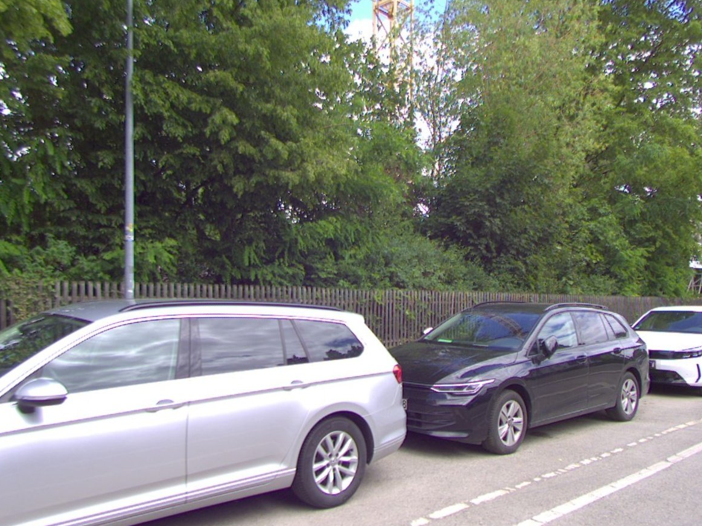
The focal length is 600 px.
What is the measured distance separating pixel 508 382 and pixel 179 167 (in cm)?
552

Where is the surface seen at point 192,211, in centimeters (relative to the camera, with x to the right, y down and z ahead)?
(-249, -78, 934)

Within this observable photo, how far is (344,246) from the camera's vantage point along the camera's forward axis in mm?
11831

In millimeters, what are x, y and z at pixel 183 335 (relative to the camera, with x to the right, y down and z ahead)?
(-1057, 442, 3698)

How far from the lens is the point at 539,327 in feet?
22.0

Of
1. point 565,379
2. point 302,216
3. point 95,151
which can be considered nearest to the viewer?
point 565,379

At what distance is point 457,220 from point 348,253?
4.05 m

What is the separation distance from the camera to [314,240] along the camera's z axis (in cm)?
1076

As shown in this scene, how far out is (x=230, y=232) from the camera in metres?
9.82

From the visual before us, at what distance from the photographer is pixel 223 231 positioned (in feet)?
34.3

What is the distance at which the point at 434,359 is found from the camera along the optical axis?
5947mm

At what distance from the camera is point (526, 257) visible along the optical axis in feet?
52.1

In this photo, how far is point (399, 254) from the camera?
13356mm

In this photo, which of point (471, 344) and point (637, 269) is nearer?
point (471, 344)

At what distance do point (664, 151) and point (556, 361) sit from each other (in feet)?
51.2

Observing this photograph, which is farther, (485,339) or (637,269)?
(637,269)

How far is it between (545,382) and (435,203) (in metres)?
13.4

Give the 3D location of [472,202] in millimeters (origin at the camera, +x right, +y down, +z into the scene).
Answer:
(2921, -1385, 14823)

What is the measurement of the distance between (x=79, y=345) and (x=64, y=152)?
585 centimetres

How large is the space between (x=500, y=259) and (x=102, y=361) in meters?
12.2

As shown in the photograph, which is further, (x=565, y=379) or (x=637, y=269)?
(x=637, y=269)

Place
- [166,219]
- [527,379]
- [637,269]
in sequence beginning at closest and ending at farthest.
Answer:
[527,379], [166,219], [637,269]

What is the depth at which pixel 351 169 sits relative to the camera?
32.3 feet
